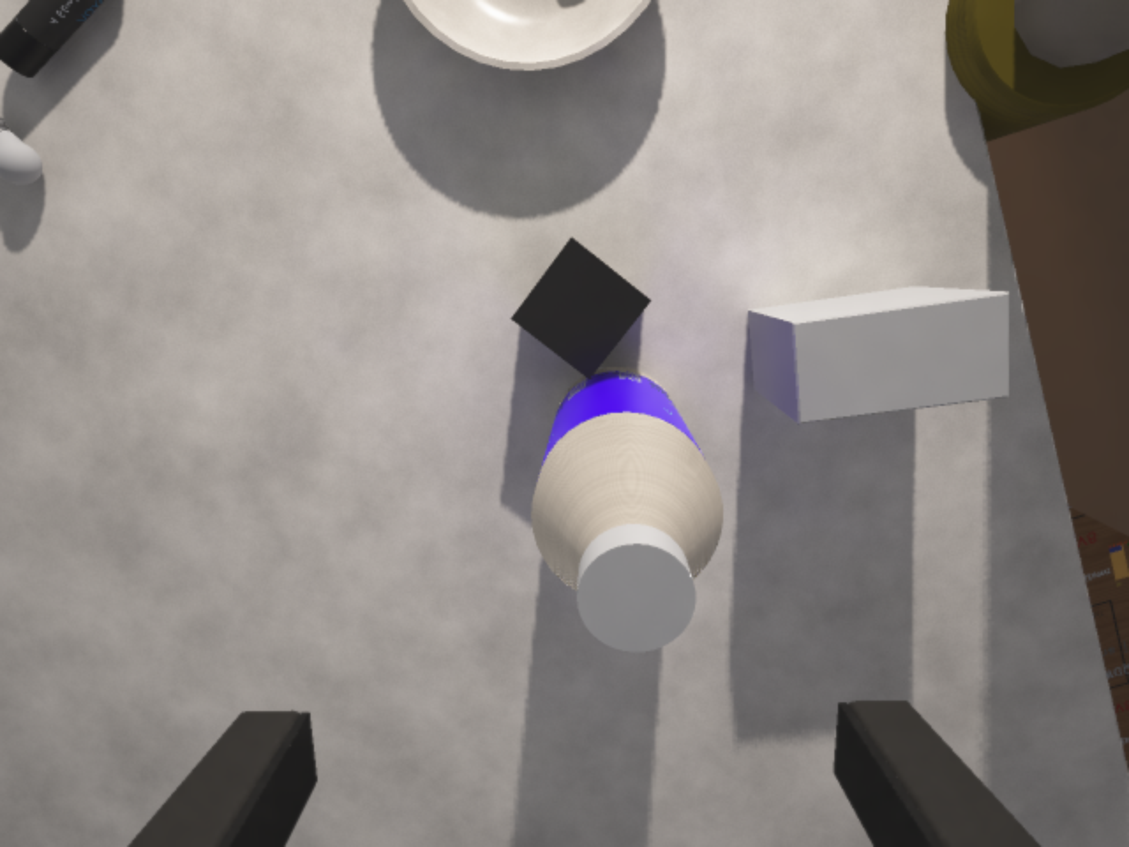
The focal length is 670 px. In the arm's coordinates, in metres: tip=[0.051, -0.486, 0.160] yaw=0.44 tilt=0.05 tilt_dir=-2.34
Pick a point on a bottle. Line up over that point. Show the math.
Bottle: at (625, 494)
Where the gripper would land: (585, 518)
Offset right in the picture ~ 0.012 m
Offset up in the picture ~ 0.007 m
Picture right, in the arm's axes = (cos(yaw), sin(yaw)) = (cos(0.44), sin(0.44)) = (0.905, 0.426)
Picture up, in the arm's axes = (-sin(yaw), cos(yaw)) = (-0.426, 0.905)
Move = offset right * picture right + offset up * picture up = 0.012 * (0.905, 0.426) + 0.007 * (-0.426, 0.905) = (0.008, 0.011) m
Target = tip + move = (0.051, -0.486) + (0.008, 0.011) = (0.059, -0.475) m
Length of the move = sqrt(0.008**2 + 0.011**2) = 0.014 m
Lined up to begin with (within 0.02 m)? 0.014 < 0.02, so yes
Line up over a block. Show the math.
Block: at (581, 307)
Where the gripper would land: (585, 518)
Offset right in the picture ~ -0.003 m
Offset up in the picture ~ 0.053 m
Picture right, in the arm's axes = (cos(yaw), sin(yaw)) = (cos(0.44), sin(0.44)) = (0.905, 0.426)
Picture up, in the arm's axes = (-sin(yaw), cos(yaw)) = (-0.426, 0.905)
Move = offset right * picture right + offset up * picture up = -0.003 * (0.905, 0.426) + 0.053 * (-0.426, 0.905) = (-0.025, 0.047) m
Target = tip + move = (0.051, -0.486) + (-0.025, 0.047) = (0.026, -0.439) m
Length of the move = sqrt((-0.025)**2 + 0.047**2) = 0.053 m
Lined up to begin with (within 0.02 m)? 0.053 >= 0.02, so no
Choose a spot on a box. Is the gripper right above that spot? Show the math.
Box: at (881, 352)
Where the gripper would land: (585, 518)
Offset right in the picture ~ 0.114 m
Offset up in the picture ~ 0.037 m
Picture right, in the arm's axes = (cos(yaw), sin(yaw)) = (cos(0.44), sin(0.44)) = (0.905, 0.426)
Picture up, in the arm's axes = (-sin(yaw), cos(yaw)) = (-0.426, 0.905)
Move = offset right * picture right + offset up * picture up = 0.114 * (0.905, 0.426) + 0.037 * (-0.426, 0.905) = (0.087, 0.082) m
Target = tip + move = (0.051, -0.486) + (0.087, 0.082) = (0.138, -0.404) m
Length of the move = sqrt(0.087**2 + 0.082**2) = 0.120 m
Lined up (within 0.02 m)? 0.120 >= 0.02, so no
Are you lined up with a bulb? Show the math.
Bulb: at (18, 159)
Where the gripper would land: (585, 518)
Offset right in the picture ~ -0.270 m
Offset up in the picture ~ 0.126 m
Picture right, in the arm's axes = (cos(yaw), sin(yaw)) = (cos(0.44), sin(0.44)) = (0.905, 0.426)
Picture up, in the arm's axes = (-sin(yaw), cos(yaw)) = (-0.426, 0.905)
Move = offset right * picture right + offset up * picture up = -0.270 * (0.905, 0.426) + 0.126 * (-0.426, 0.905) = (-0.298, -0.001) m
Target = tip + move = (0.051, -0.486) + (-0.298, -0.001) = (-0.247, -0.487) m
Length of the move = sqrt((-0.298)**2 + (-0.001)**2) = 0.298 m
Lined up (within 0.02 m)? 0.298 >= 0.02, so no
